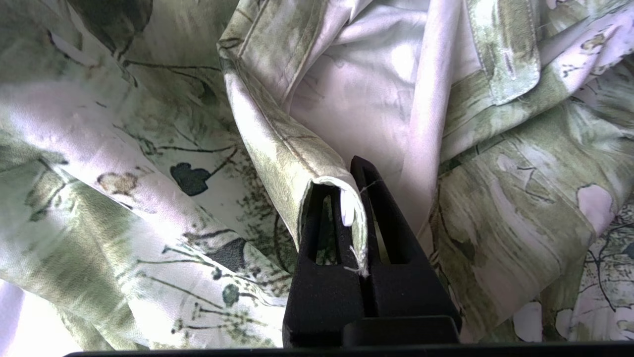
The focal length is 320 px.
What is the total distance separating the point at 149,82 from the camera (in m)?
0.13

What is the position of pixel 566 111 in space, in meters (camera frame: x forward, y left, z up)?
(0.204, -0.163, 0.046)

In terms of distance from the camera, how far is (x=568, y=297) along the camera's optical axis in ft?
0.71

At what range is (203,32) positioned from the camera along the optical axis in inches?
6.15

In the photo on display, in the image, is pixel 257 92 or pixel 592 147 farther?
pixel 592 147

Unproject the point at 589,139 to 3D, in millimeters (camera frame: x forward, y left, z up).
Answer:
(200, -174, 27)

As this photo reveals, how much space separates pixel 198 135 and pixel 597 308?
0.29 metres

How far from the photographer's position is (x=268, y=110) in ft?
0.46

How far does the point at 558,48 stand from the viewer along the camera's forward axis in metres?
0.18

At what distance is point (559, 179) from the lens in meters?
0.19

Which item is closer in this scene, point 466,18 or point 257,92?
point 257,92

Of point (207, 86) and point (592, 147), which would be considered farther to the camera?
point (592, 147)

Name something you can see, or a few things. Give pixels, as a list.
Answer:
- shirt (149, 149)

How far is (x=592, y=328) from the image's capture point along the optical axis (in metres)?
0.22

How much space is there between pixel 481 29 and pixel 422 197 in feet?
0.36

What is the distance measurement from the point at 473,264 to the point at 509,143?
0.09 m

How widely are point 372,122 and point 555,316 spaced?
7.28 inches

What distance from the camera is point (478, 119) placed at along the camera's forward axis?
0.19 metres
